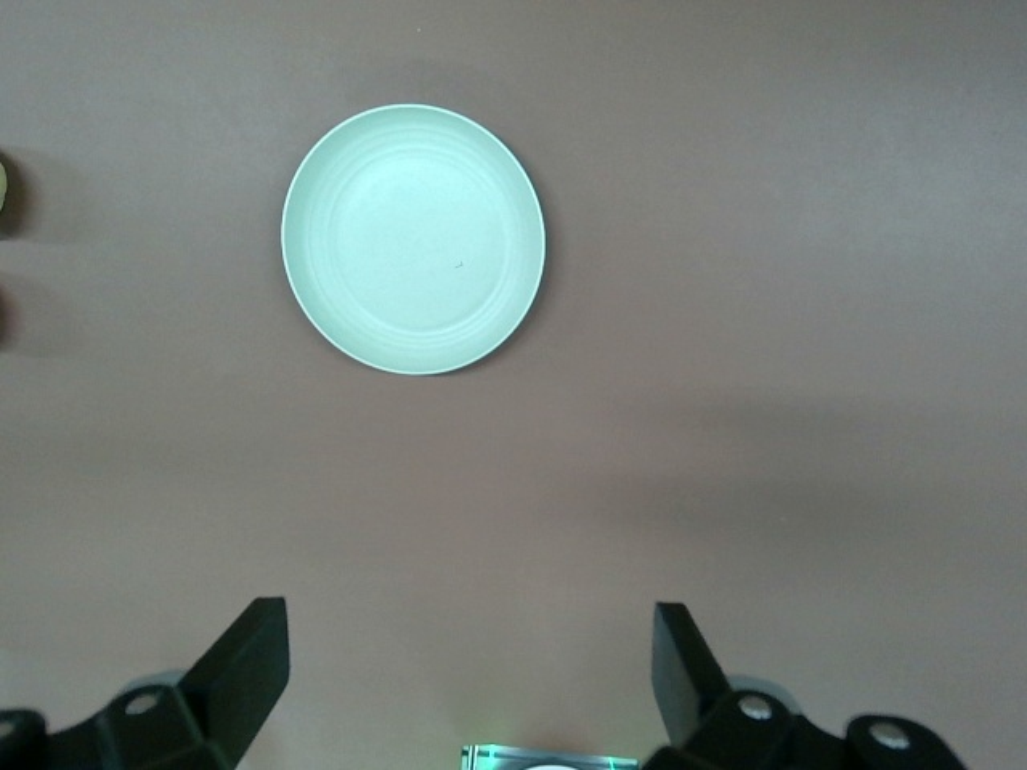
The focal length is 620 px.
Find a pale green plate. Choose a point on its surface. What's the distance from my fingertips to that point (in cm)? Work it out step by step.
Where the fingertips would meet: pixel (476, 613), depth ≈ 16.4 cm
Pale green plate: pixel (414, 233), depth ≈ 54.8 cm
Ahead = object depth - fingertip depth = 54.8 - 16.4 = 38.4 cm
Right of the fingertips ≈ -8.0 cm
Down from the fingertips ≈ -19.6 cm
Distance = sqrt(ahead^2 + right^2 + down^2) = sqrt(38.4^2 + (-8.0)^2 + (-19.6)^2) = 43.8 cm
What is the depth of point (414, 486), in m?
0.60
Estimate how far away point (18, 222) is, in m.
0.56
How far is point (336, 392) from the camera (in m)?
0.59
